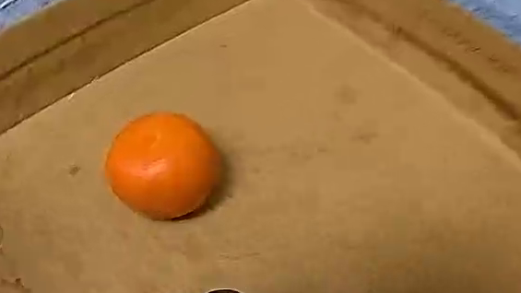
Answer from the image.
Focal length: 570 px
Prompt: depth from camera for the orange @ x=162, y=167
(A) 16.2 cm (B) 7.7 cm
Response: (A) 16.2 cm

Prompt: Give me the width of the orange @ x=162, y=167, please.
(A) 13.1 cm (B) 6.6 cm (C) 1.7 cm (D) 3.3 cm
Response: (D) 3.3 cm

